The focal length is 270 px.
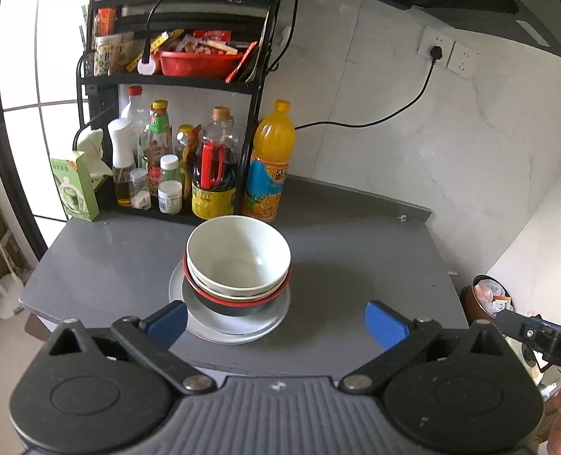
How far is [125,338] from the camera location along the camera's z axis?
0.073 m

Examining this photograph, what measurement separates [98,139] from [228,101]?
0.356 meters

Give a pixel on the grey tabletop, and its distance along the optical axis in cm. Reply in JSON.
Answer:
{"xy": [354, 257], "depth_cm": 62.9}

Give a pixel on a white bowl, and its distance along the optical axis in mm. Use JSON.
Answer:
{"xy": [238, 258], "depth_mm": 459}

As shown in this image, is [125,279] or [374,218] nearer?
[125,279]

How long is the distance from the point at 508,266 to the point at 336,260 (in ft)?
3.093

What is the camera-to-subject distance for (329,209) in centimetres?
74.8

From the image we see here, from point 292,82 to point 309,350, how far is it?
0.576 metres

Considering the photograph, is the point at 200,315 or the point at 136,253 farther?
the point at 136,253

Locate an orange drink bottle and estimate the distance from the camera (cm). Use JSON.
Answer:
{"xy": [268, 160], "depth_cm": 52.4}

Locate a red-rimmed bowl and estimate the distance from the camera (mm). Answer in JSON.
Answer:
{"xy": [240, 299], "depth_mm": 354}

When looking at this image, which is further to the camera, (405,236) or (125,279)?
(405,236)

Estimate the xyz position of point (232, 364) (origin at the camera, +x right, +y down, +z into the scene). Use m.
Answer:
(-0.076, 0.218, 0.388)

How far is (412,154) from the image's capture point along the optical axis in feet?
2.252

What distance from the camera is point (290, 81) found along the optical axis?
1.900ft

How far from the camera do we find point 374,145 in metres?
0.678

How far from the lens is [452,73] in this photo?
51.5cm

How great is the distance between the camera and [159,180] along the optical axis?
0.547 m

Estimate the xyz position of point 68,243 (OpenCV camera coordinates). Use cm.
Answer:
(-47.4, 3.2, 47.2)

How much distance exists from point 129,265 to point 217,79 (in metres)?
0.389

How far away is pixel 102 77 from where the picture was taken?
1.302ft
